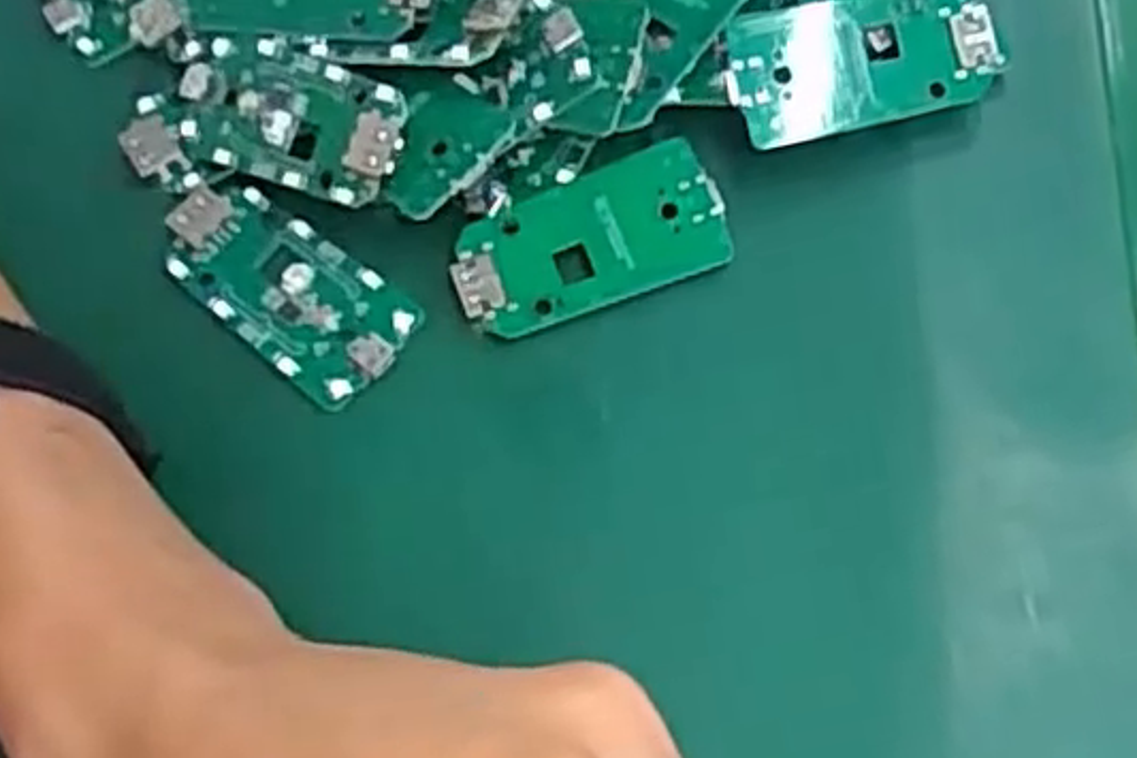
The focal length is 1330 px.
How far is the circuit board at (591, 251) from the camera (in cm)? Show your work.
Edges: (456, 298), (720, 193)
True size ≈ 6.6 cm
Size in pixels = √((720 - 456)² + (298 - 193)²) = 284 px
Depth = focal length × true size / size in pixels = 1330 × 6.6 / 284 = 30.9 cm
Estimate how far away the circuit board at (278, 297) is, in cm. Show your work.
Edges: (180, 199), (385, 375)
True size ≈ 6.3 cm
Size in pixels = √((385 - 180)² + (375 - 199)²) = 270 px
Depth = focal length × true size / size in pixels = 1330 × 6.3 / 270 = 31.0 cm
